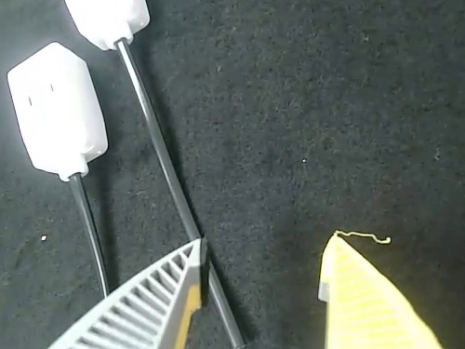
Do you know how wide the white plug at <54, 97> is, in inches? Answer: 1.3 inches or so.
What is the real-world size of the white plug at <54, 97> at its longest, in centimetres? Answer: Roughly 5.5 centimetres at its longest.
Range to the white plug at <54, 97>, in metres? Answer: I'd estimate 0.172 metres.
